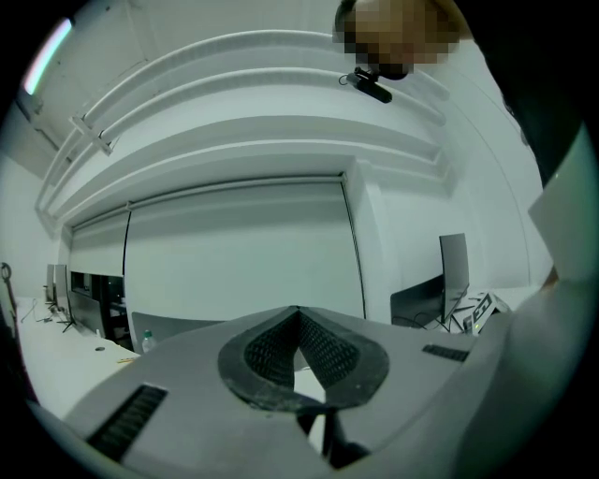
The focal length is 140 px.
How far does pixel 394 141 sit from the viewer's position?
0.846 metres

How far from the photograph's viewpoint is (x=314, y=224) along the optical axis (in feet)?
2.852

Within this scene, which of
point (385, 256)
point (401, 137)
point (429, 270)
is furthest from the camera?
point (401, 137)

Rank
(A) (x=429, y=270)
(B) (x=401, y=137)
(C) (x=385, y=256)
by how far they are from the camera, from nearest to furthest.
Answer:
(C) (x=385, y=256)
(A) (x=429, y=270)
(B) (x=401, y=137)

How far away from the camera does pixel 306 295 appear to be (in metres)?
0.769

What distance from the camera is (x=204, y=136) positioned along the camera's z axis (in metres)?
0.670

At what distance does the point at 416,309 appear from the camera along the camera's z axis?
543 mm

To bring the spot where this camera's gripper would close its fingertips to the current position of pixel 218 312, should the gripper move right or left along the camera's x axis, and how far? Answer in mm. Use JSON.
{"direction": "left", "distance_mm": 469}

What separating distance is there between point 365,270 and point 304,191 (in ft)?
2.094

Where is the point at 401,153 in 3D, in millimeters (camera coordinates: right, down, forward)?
(814, -677, 879)

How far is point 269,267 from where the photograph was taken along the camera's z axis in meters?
0.782

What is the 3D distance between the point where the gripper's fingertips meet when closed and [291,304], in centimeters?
71.7

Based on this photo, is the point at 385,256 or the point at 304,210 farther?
the point at 304,210

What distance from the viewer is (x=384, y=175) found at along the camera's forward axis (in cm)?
79.7

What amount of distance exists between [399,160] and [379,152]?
187mm

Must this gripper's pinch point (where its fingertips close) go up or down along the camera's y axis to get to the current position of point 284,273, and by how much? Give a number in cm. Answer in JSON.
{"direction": "down", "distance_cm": 14.7}

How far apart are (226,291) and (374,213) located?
92.6 cm

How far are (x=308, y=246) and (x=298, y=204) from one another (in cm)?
28.0

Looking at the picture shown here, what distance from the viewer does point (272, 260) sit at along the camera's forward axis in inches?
31.21

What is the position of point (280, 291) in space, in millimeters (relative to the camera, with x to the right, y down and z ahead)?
(-105, 298, 759)

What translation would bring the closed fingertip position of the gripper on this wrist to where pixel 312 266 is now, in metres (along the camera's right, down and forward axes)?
(0.069, 0.109, 0.700)

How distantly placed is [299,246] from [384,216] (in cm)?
50.4

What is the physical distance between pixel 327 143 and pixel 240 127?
54.3cm

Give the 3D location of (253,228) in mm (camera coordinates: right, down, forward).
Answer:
(-275, -59, 821)

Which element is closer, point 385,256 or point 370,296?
point 385,256

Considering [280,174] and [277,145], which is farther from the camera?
[280,174]

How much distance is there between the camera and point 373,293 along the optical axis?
27.71 inches
